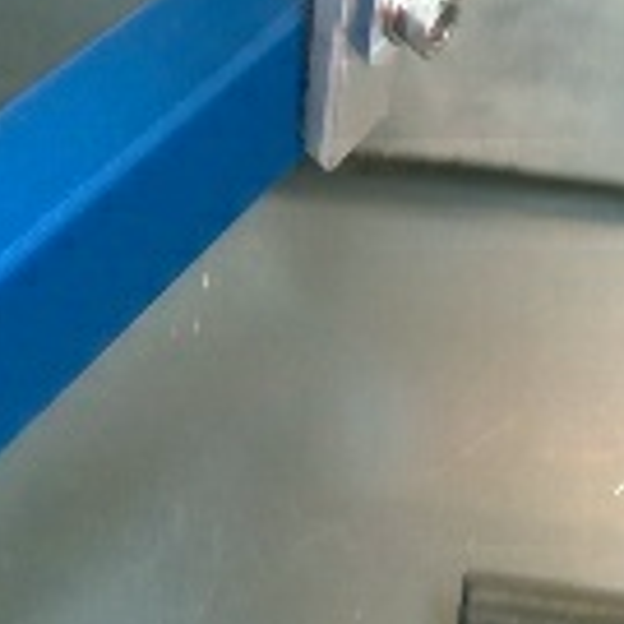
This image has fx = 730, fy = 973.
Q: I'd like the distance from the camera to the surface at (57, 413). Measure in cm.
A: 21.6cm.
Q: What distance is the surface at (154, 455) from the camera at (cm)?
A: 21.4cm.
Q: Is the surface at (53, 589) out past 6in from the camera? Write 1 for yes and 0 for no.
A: 1
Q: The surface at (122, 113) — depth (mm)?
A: 118mm.
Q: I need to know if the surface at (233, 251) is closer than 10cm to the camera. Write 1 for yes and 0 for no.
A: 0
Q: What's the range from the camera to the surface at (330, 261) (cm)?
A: 24.9cm.
